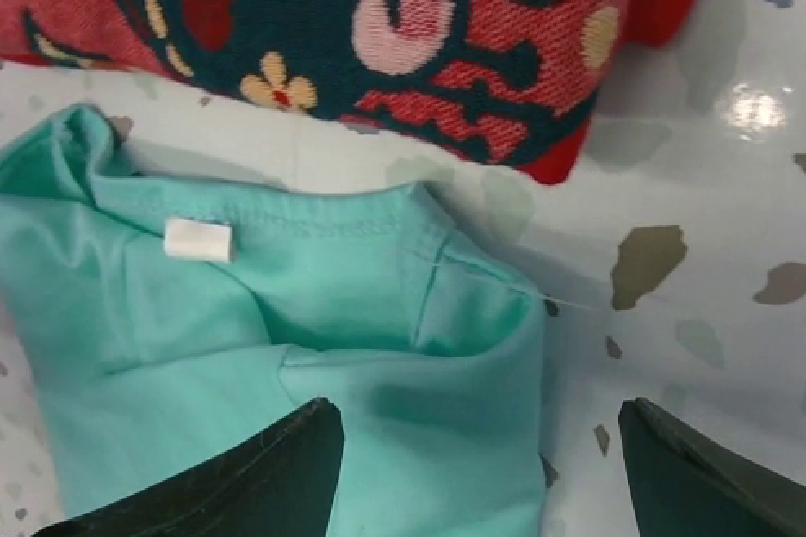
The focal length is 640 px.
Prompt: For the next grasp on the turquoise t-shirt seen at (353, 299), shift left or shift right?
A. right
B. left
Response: B.

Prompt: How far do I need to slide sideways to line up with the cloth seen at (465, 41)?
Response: Left: 0.2 centimetres

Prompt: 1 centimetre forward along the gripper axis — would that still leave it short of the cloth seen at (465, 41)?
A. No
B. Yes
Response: B.

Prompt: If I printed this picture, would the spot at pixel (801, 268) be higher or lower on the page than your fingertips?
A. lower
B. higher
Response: B.

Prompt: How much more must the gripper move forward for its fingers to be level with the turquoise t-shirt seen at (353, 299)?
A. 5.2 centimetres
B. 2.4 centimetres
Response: A.

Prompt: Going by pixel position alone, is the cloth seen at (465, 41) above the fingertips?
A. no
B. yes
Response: B.

